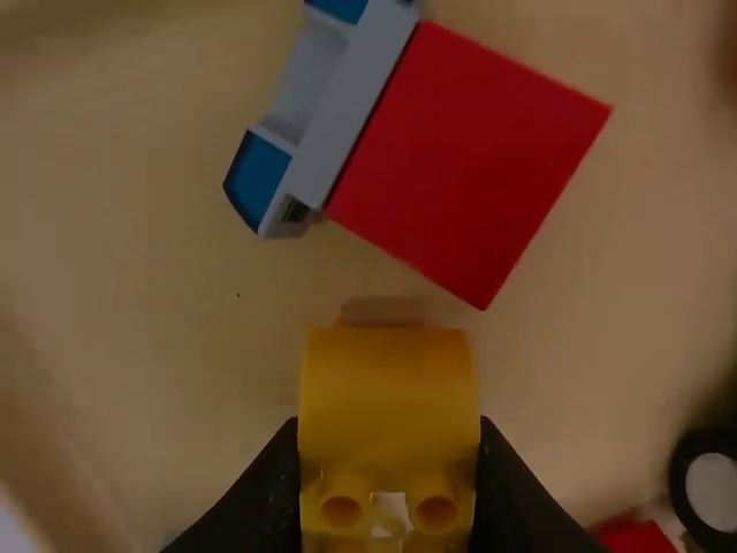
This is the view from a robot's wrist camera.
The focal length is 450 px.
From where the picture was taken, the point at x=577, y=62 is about 89 mm away.
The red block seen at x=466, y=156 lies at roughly 66 mm from the camera.
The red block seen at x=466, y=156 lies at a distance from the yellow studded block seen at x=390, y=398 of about 42 mm.
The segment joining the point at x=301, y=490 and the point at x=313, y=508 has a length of 3 mm.
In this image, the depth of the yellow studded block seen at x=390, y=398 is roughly 79 mm.
